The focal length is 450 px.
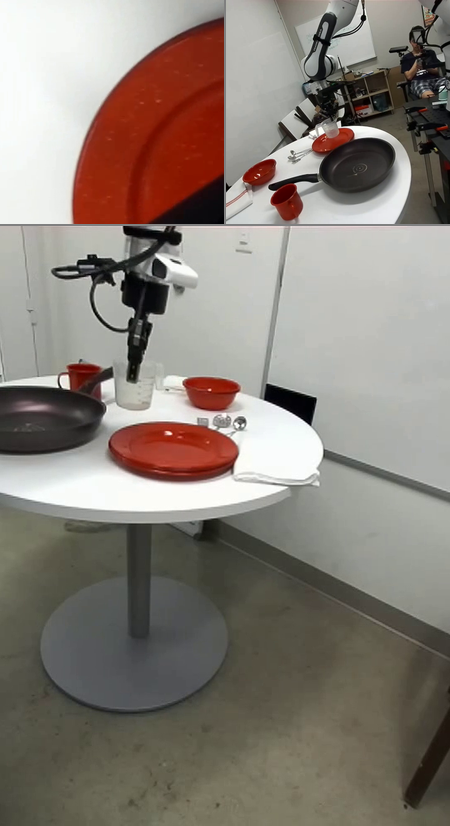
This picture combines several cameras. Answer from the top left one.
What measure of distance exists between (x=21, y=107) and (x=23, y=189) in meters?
0.063

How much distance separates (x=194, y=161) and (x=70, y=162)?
9.3 centimetres

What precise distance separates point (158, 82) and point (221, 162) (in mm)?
73

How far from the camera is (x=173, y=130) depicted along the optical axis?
304mm

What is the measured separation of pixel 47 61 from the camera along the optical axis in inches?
13.05

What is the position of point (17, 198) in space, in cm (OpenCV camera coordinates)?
(-6.8, 6.4, 36.6)

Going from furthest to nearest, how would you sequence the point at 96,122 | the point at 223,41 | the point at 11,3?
the point at 11,3 > the point at 96,122 > the point at 223,41

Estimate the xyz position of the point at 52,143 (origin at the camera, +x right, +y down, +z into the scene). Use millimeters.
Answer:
(-41, 23, 347)

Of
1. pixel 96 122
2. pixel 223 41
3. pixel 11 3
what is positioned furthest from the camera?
pixel 11 3

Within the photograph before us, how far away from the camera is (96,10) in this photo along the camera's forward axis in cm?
31.3

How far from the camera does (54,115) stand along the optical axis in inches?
13.40

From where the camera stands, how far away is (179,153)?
308mm

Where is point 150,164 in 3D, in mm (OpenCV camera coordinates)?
(26, 36, 313)

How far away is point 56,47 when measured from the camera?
1.073 ft

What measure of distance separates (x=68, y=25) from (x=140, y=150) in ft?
0.323

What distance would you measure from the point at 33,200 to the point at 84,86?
0.099m

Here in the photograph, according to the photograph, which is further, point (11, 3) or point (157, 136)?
point (11, 3)

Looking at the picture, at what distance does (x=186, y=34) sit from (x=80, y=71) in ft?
0.287

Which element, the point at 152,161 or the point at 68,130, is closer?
the point at 152,161

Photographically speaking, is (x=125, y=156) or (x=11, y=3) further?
(x=11, y=3)

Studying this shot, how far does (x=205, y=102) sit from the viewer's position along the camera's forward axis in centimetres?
29.3

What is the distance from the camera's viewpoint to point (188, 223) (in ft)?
0.340

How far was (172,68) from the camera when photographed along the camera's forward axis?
280mm
